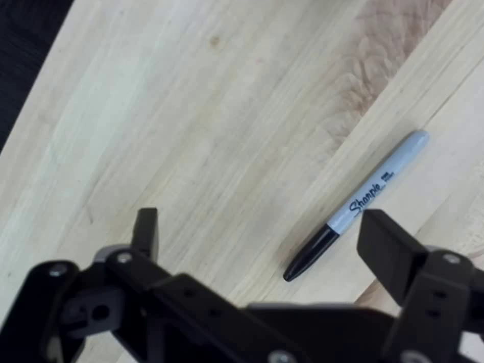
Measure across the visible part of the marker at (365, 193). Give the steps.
Physical size ≈ 13.6 cm
Edges: (285, 278), (426, 131)
Apparent size = sqrt((426 - 285)^2 + (278 - 131)^2) = 204 px
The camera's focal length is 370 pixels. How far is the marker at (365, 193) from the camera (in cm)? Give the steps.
Depth = focal length * physical size / apparent size = 370 * 13.6 / 204 = 24.7 cm
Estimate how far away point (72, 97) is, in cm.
24.9
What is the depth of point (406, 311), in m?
0.09
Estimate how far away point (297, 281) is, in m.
0.28
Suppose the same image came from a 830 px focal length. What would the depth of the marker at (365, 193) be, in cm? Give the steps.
Depth = focal length * physical size / apparent size = 830 * 13.6 / 204 = 55.3 cm
